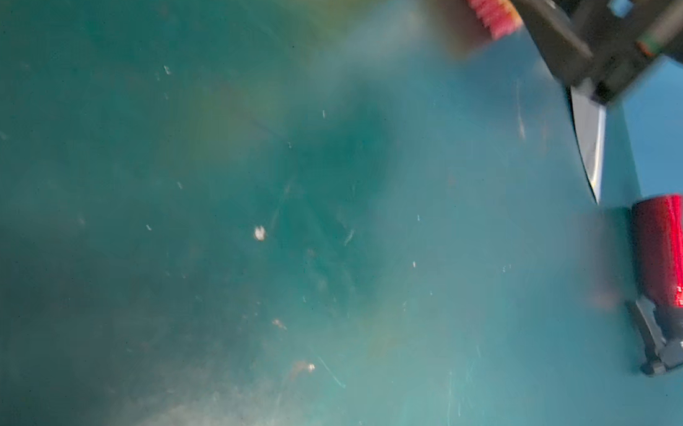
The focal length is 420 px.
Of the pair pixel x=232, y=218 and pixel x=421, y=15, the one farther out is pixel x=421, y=15.
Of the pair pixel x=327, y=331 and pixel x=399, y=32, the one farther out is pixel x=399, y=32.
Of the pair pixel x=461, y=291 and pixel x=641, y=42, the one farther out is pixel x=461, y=291.
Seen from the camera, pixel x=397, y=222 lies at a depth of 25.7 cm.
